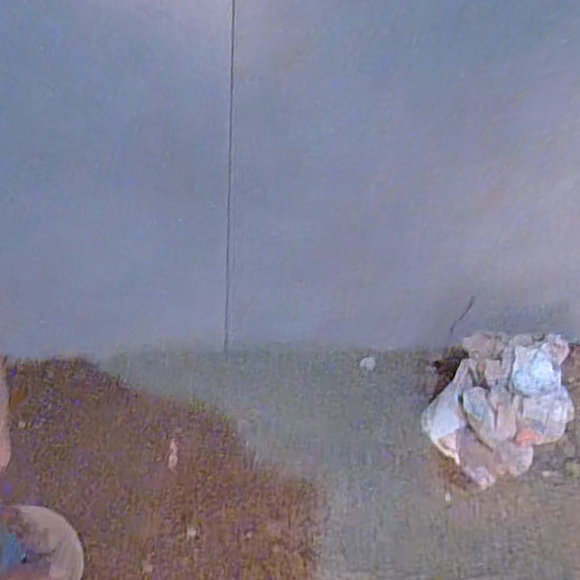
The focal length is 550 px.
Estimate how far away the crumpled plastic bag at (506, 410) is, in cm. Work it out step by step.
Edge pixels: (486, 333), (486, 488)
Physical size ≈ 16.1 cm
Size in the image = 488 - 333 = 155 px
Depth = focal length · physical size / size in the image = 550 · 16.1 / 155 = 57.1 cm
